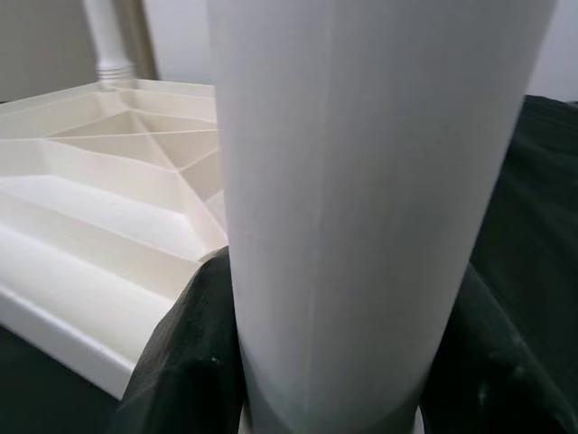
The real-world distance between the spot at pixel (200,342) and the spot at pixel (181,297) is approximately 0.6 in.
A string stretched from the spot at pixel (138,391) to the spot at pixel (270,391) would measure 0.8 in.
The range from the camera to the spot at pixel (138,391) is 2.1 in.
